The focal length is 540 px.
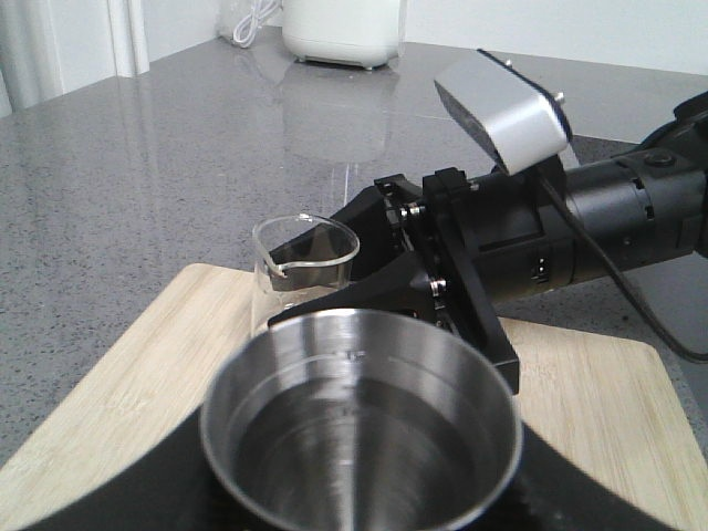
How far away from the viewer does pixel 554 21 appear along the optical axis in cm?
114.9

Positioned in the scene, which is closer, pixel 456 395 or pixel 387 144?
pixel 456 395

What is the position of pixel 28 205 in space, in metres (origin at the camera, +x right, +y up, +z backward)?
(-0.253, 0.030, -0.427)

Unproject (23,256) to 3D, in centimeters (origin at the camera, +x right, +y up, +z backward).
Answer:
(-21.9, -0.8, -36.5)

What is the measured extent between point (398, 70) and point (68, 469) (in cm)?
86.5

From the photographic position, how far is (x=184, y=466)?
7.1 cm

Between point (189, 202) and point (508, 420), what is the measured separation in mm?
409

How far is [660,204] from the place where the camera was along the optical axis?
0.248 metres

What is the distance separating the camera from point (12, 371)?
0.902 ft

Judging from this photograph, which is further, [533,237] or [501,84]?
[533,237]

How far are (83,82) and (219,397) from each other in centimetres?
74.5

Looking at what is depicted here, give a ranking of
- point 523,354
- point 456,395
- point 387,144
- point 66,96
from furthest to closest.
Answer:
point 66,96, point 387,144, point 523,354, point 456,395

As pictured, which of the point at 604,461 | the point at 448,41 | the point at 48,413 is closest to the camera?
the point at 604,461

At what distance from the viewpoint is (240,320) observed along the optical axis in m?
0.296

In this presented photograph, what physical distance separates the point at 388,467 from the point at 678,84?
1.177m

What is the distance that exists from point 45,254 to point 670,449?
37.6 centimetres

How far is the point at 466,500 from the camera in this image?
0.091m

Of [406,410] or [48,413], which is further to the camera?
[48,413]

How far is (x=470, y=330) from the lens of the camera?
0.215m

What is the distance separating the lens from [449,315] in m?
0.224

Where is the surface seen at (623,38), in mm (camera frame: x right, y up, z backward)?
(559, 427, -1146)

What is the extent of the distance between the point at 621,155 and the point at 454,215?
0.098 m

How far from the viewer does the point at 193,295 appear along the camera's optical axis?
312mm
